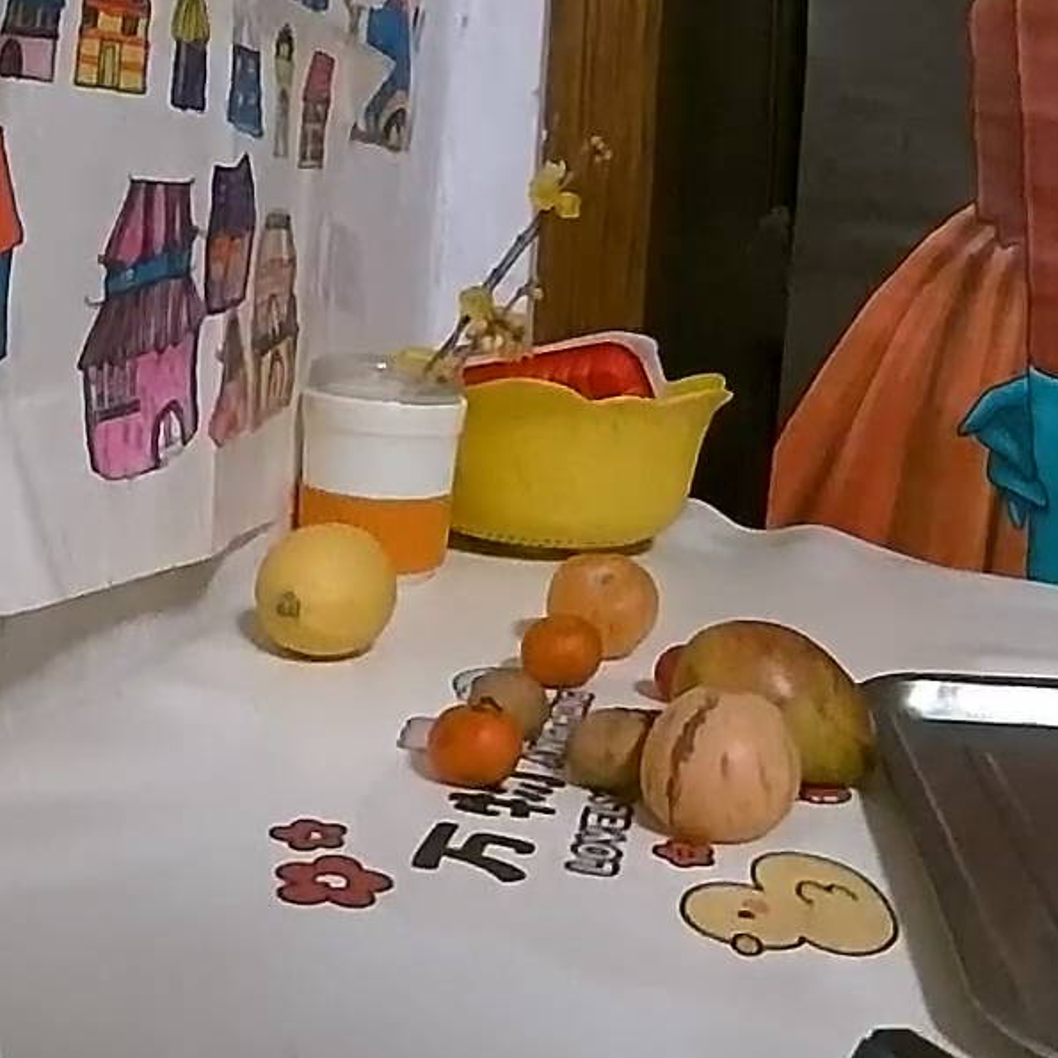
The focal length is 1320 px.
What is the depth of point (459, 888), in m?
0.35
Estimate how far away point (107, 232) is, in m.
0.43
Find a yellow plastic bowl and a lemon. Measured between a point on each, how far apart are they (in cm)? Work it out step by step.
Yellow plastic bowl: pixel (564, 468), depth ~ 70.0 cm
Lemon: pixel (326, 589), depth ~ 51.7 cm
Difference in the image plane ~ 14.2 cm
Depth difference = 70.0 - 51.7 = 18.3 cm
Total distance = sqrt(difference in the image plane**2 + depth difference**2) = sqrt(14.2**2 + 18.3**2) = 23.2 cm
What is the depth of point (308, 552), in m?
0.52
